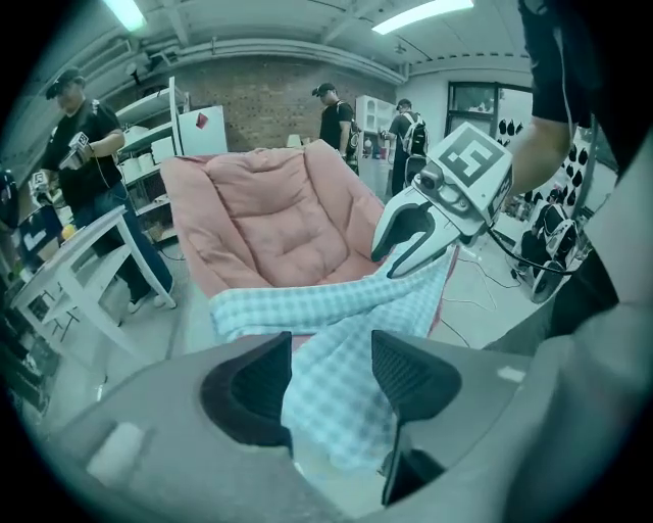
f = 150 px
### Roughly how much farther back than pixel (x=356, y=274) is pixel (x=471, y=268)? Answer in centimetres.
Depth difference is 64.2 centimeters.

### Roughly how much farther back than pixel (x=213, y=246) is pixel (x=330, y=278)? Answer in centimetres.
Depth difference is 29.5 centimeters.

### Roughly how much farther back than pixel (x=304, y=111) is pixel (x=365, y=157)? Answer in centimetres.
Depth difference is 62.7 centimeters.

